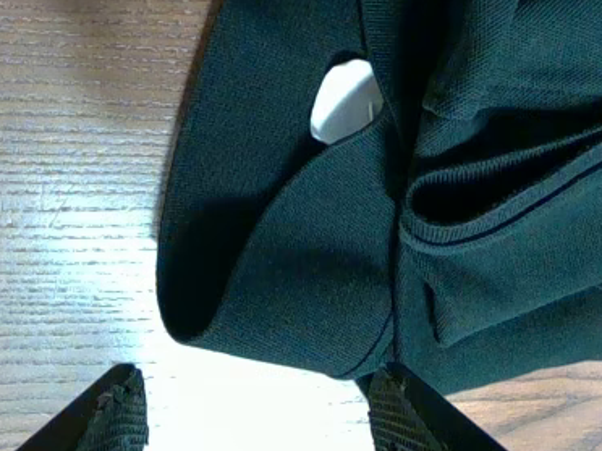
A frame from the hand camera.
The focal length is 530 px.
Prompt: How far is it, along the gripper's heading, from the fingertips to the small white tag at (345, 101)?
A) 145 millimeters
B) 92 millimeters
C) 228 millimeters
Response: B)

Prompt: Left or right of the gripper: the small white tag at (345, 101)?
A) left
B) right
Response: B)

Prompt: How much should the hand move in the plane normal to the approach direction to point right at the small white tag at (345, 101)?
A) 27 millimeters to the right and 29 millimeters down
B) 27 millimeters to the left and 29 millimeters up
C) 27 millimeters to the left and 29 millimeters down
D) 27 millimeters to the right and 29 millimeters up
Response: D)

